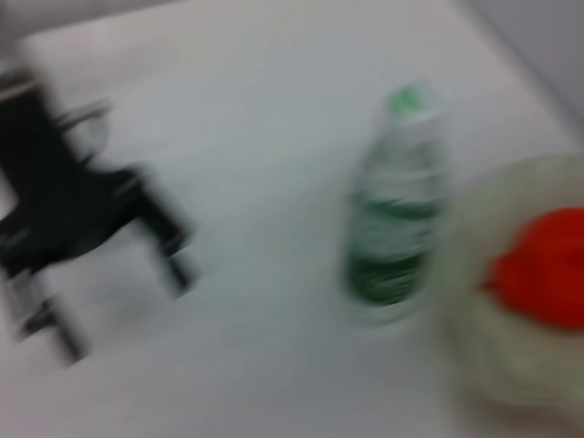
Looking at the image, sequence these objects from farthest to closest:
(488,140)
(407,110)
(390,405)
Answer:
(488,140), (390,405), (407,110)

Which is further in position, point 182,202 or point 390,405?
point 182,202

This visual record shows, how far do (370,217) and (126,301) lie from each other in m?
0.199

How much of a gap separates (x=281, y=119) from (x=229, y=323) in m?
0.216

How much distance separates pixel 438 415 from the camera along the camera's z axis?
353 millimetres

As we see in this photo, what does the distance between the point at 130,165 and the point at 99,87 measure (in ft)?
0.401

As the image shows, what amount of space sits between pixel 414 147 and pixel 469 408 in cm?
17.8

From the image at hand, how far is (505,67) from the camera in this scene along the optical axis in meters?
0.552

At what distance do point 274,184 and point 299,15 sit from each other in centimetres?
25.1

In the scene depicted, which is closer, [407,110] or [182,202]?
[407,110]

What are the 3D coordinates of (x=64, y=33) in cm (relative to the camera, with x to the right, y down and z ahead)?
(-26.3, -21.1, 62.8)

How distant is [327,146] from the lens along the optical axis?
0.501 m

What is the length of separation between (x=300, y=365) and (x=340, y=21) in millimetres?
400

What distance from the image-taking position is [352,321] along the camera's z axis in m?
0.394

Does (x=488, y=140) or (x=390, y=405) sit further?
(x=488, y=140)

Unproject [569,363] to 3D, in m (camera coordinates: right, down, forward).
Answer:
(0.178, 0.094, 0.366)

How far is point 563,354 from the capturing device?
1.214 feet

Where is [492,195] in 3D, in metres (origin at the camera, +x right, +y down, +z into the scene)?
(0.136, -0.017, 0.390)

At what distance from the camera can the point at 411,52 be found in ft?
1.886

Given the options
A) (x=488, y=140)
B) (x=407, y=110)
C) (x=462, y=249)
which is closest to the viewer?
(x=407, y=110)

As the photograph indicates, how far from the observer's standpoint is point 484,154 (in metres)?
0.486

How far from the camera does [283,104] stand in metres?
0.538

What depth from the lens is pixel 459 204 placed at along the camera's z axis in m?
0.453
